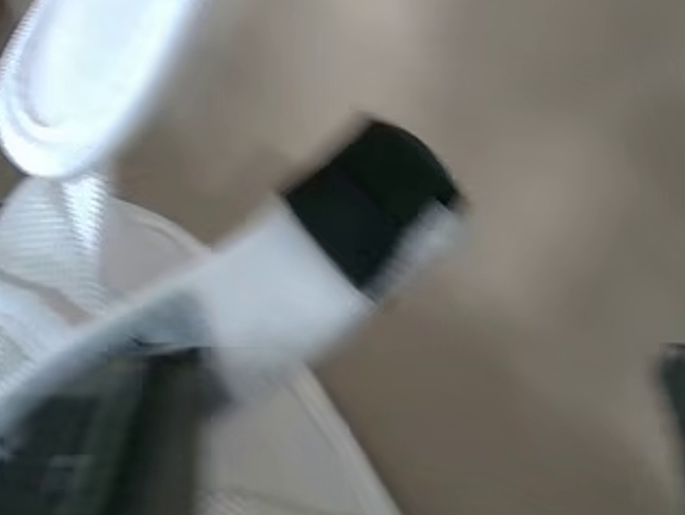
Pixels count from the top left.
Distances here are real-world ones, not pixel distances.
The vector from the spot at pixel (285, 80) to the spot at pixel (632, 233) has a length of 71 millimeters.
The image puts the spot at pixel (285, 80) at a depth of 157 millimeters.
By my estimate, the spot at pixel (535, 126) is 127 millimeters from the camera.
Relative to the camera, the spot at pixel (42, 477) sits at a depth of 69 millimeters.
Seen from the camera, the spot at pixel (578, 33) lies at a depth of 126 millimeters.
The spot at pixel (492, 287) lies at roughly 125 millimeters from the camera.
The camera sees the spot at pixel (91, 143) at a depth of 109 millimeters.
